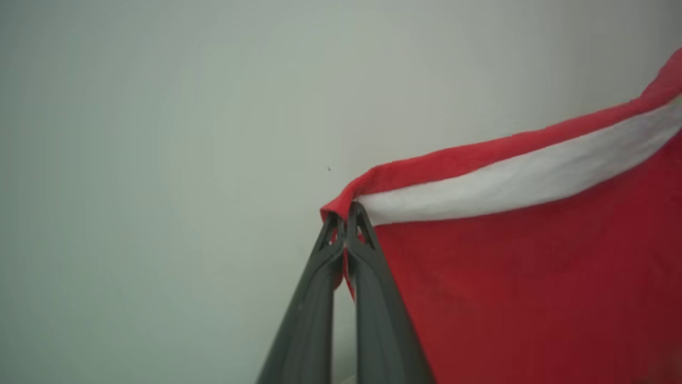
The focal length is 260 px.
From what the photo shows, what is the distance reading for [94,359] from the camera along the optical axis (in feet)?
0.99

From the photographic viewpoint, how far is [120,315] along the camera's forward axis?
12.20 inches

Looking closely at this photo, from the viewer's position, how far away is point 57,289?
28.1 centimetres

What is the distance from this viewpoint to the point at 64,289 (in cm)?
28.5

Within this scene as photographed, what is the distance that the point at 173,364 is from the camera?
0.34 meters

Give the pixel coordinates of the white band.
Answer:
[511, 182]
